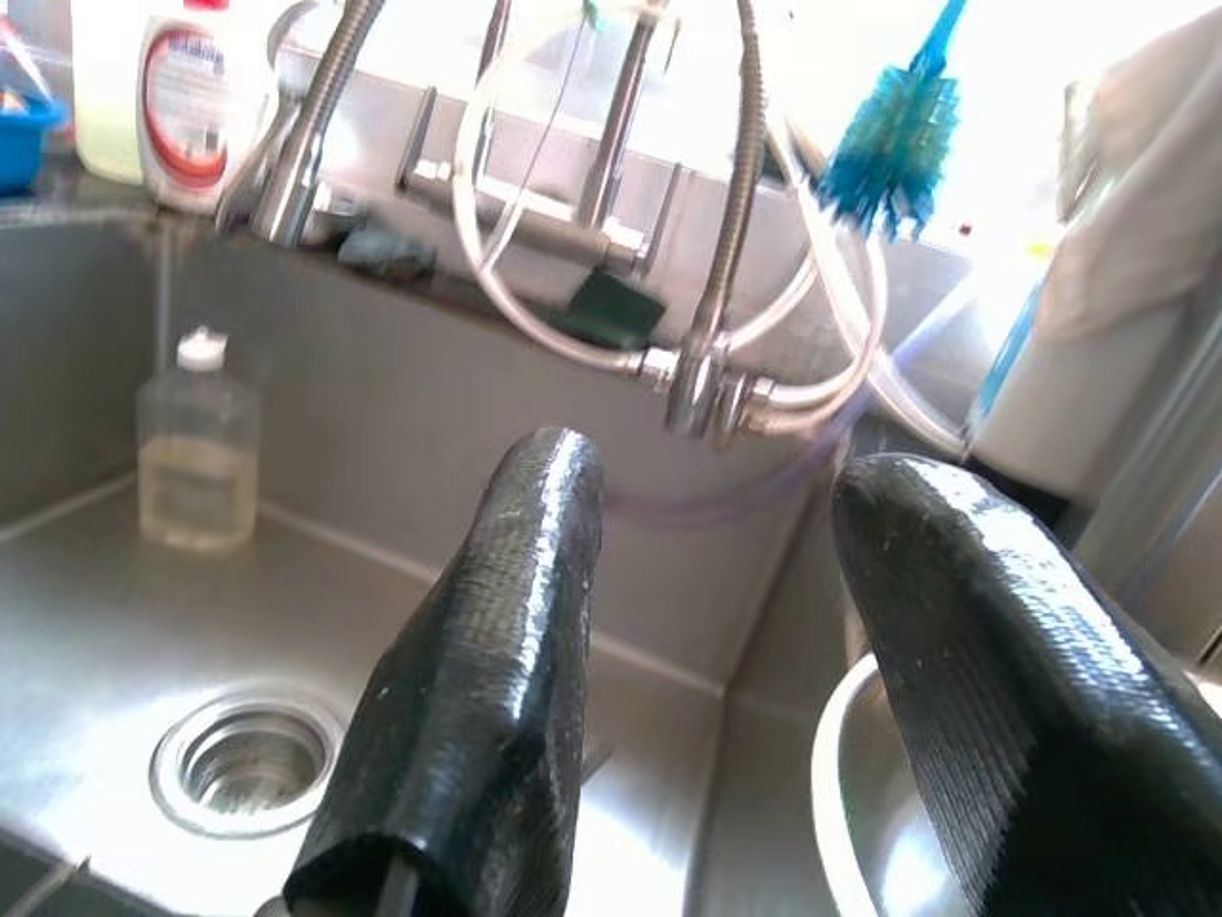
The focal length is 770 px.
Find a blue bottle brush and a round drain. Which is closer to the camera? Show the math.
Blue bottle brush: at (902, 134), depth: about 34.8 cm
Round drain: at (247, 753), depth: about 45.0 cm
Comparison: 34.8 < 45.0
Answer: blue bottle brush
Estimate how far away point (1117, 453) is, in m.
0.321
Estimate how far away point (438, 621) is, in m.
0.062
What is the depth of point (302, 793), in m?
0.434
